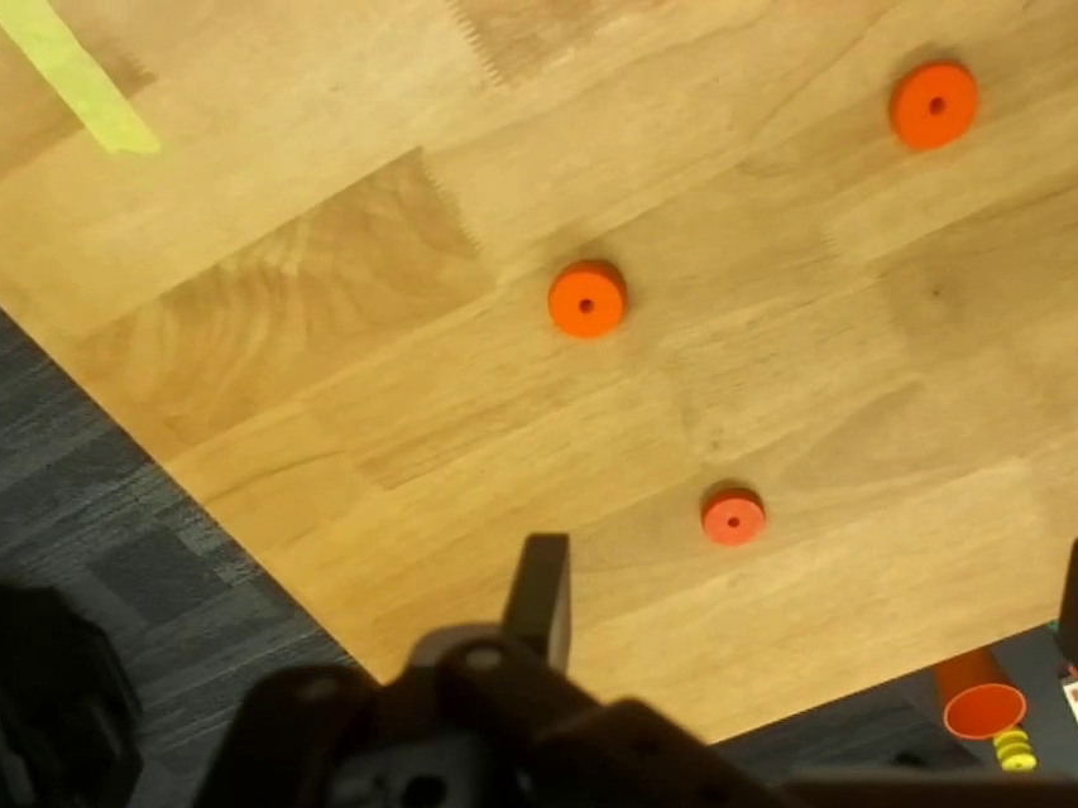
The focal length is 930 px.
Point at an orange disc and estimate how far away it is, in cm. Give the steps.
Position in the image: (933, 99)
Opposite edges: (916, 69), (952, 140)
Span in the image = √((952 - 916)² + (140 - 69)²) = 80 px
Physical span ≈ 3.6 cm
Depth = focal length · physical span / span in the image = 930 · 3.6 / 80 = 41.9 cm
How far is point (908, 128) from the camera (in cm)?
42.1
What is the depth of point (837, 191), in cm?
44.6
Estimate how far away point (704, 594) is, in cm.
58.7
